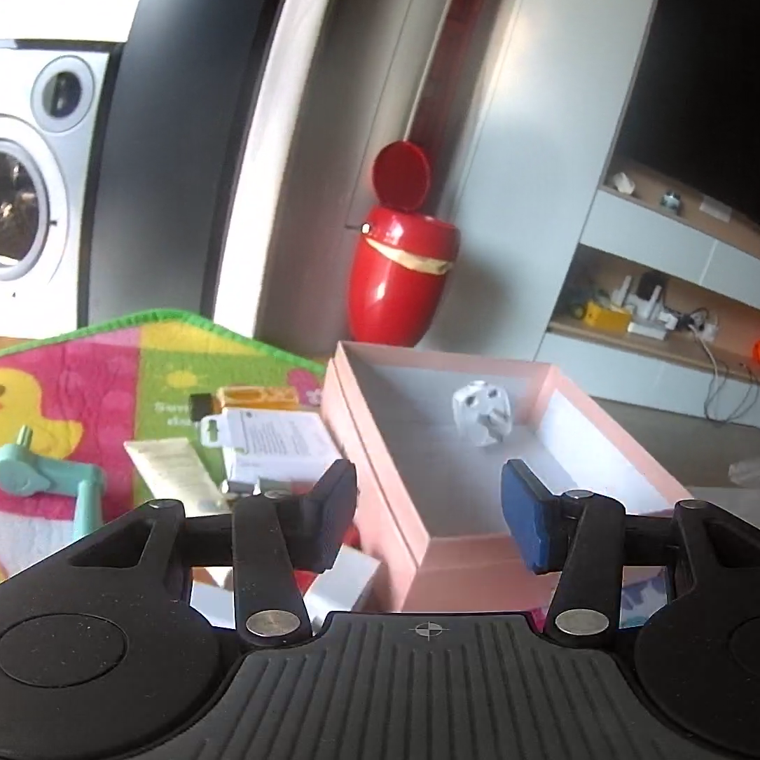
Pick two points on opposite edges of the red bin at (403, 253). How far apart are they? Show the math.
Actual span ≈ 24.1 cm
Edge pixels: (360, 236), (456, 257)
Span in the image = √((456 - 360)² + (257 - 236)²) = 98 px
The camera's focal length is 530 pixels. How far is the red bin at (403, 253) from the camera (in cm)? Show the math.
Distance = focal length · actual span / span in the image = 530 · 24.1 / 98 = 130.3 cm
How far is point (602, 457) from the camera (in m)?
0.388
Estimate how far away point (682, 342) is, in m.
2.165
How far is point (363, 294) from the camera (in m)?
1.295
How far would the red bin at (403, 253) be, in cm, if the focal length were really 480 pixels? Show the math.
Distance = focal length · actual span / span in the image = 480 · 24.1 / 98 = 118.0 cm
